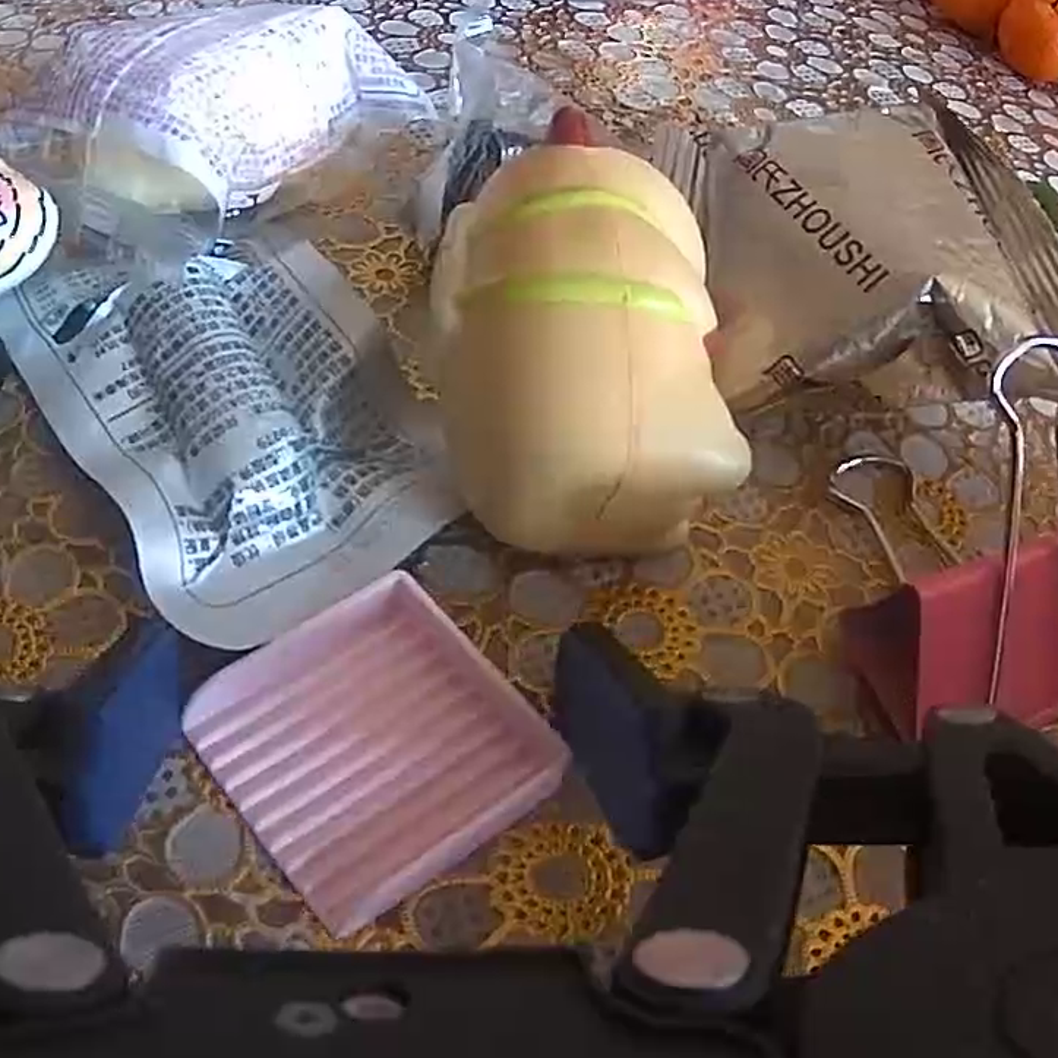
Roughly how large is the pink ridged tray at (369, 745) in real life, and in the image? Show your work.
Physical span ≈ 4.2 cm
Edge pixels: (292, 629), (461, 859)
Apparent span = √((461 − 292)² + (859 − 629)²) = 285 px
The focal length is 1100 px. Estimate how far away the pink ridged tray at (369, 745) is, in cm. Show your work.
Distance = focal length × physical span ÷ apparent span = 1100 × 4.2 ÷ 285 = 16.2 cm
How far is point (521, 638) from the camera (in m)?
0.176
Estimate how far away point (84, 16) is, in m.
0.336
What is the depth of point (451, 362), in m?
0.179
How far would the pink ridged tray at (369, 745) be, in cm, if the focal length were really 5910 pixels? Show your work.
Distance = focal length × physical span ÷ apparent span = 5910 × 4.2 ÷ 285 = 87.1 cm
